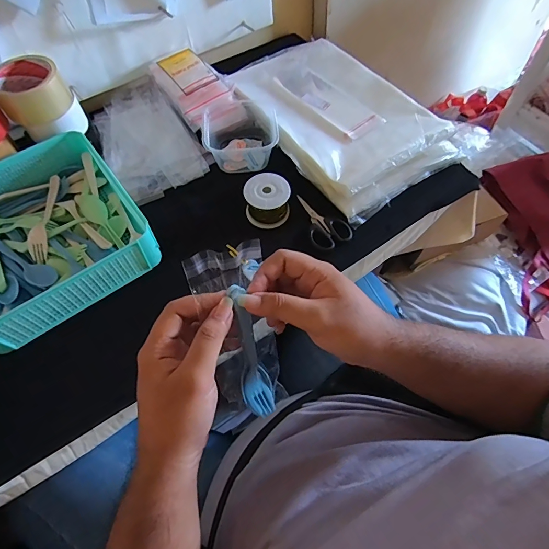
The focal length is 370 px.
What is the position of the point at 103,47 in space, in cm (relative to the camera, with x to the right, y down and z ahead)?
(-28.7, -38.1, 61.8)

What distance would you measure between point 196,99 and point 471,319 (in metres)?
0.862

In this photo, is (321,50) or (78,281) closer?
(78,281)

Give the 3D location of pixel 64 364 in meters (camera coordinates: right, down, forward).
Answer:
(-0.341, 0.146, 0.596)

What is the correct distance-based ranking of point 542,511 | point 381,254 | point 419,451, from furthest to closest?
point 381,254 → point 419,451 → point 542,511

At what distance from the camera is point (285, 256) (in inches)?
12.18

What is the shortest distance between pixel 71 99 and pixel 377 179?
1.577 feet

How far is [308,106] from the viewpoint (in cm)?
64.8

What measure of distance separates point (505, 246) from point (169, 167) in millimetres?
967

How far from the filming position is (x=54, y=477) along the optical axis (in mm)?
468

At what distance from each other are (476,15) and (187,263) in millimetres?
1498

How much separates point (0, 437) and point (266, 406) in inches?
16.42

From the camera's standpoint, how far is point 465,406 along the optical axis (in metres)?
0.355

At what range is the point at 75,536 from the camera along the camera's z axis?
456 mm

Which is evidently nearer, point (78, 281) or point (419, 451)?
point (419, 451)

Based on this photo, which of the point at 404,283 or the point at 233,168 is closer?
the point at 233,168

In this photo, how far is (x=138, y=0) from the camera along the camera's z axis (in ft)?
1.986

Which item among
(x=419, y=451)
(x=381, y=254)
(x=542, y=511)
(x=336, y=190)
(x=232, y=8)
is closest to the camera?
(x=542, y=511)

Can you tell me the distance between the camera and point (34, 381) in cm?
56.3

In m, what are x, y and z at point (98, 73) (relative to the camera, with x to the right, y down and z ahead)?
(-0.310, -0.354, 0.648)

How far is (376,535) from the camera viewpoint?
233mm

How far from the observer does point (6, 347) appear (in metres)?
0.454

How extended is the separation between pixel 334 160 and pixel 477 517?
1.597 feet
